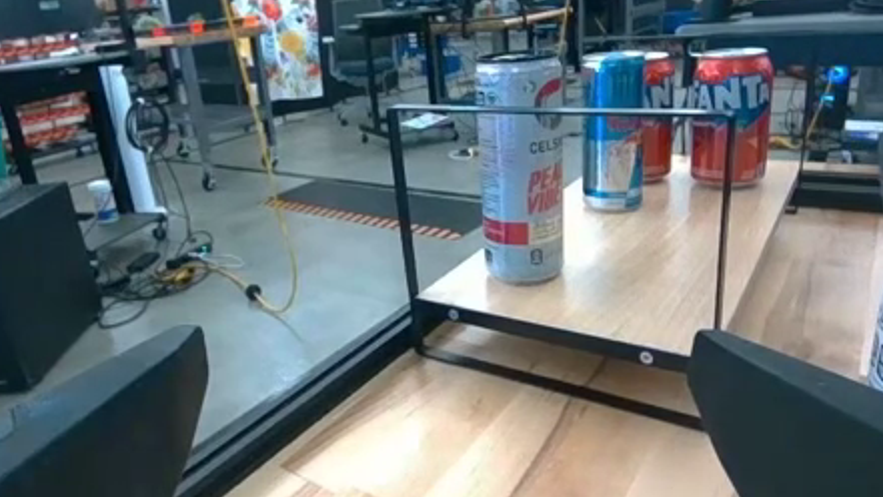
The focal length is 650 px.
Before grasping the silver canned beverage at (517, 77), should you move the gripper right?
Answer: yes
if the hand moves 40 cm straight ahead, does it still fall short of the silver canned beverage at (517, 77)
Answer: no
